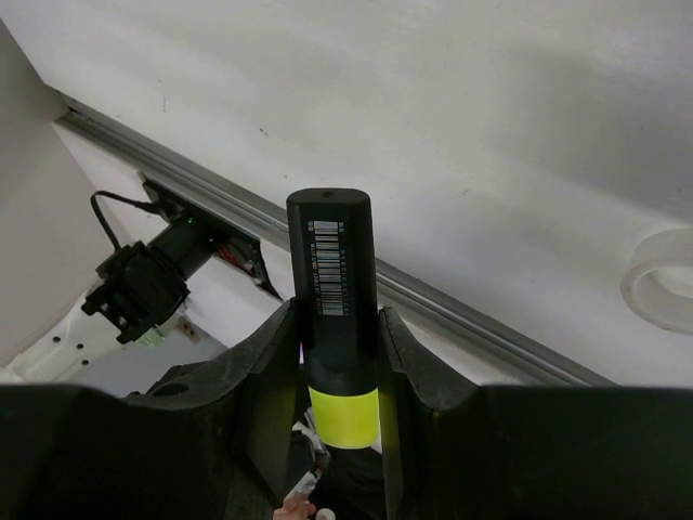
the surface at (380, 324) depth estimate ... 0.121 metres
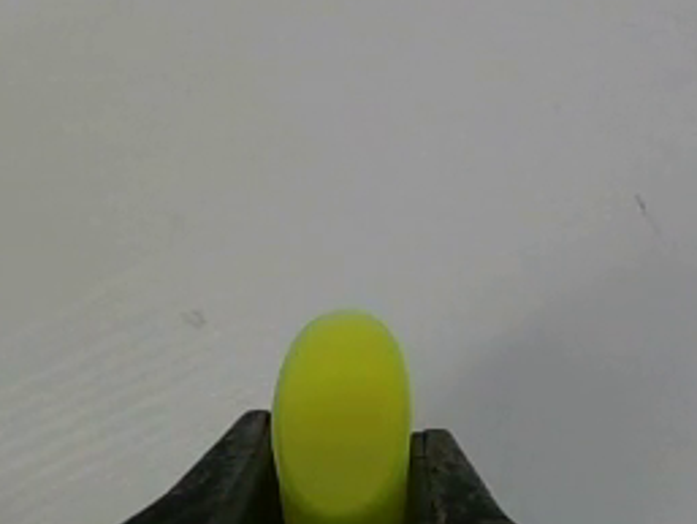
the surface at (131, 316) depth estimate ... 0.338 metres
